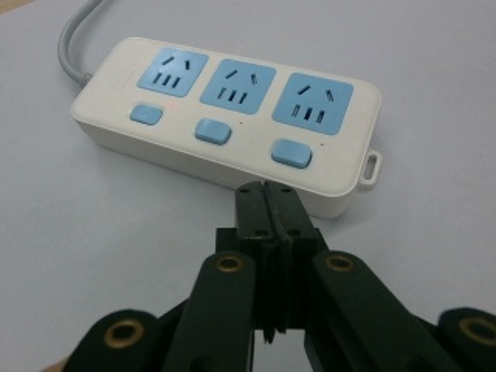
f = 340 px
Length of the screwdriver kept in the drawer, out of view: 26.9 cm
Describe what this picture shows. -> A black robotic gripper points towards a white power strip with blue socket panels and switches, lying on a pale surface with its grey cord running off behind it.
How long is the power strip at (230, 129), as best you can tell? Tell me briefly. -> 17.4 cm or so.
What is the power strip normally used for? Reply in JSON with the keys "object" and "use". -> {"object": "power strip", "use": "supplying electricity to several plugged-in devices from one outlet"}
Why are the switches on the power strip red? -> The switches aren't red; they are light blue.
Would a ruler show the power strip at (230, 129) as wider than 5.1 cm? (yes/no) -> Yes
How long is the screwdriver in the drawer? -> 26.9 cm
